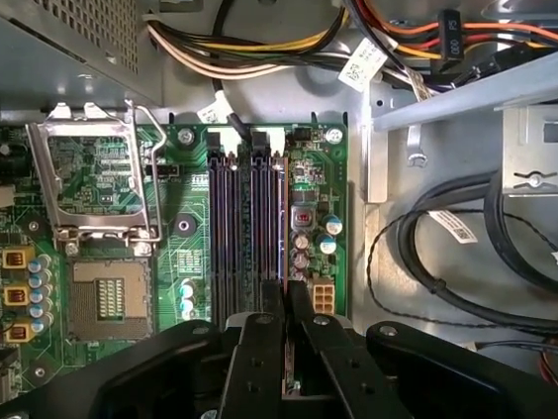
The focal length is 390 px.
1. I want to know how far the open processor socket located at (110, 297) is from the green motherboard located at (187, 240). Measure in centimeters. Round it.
5
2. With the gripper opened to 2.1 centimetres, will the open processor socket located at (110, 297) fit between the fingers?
no
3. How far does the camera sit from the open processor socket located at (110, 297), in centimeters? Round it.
19
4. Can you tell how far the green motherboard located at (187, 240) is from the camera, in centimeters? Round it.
19
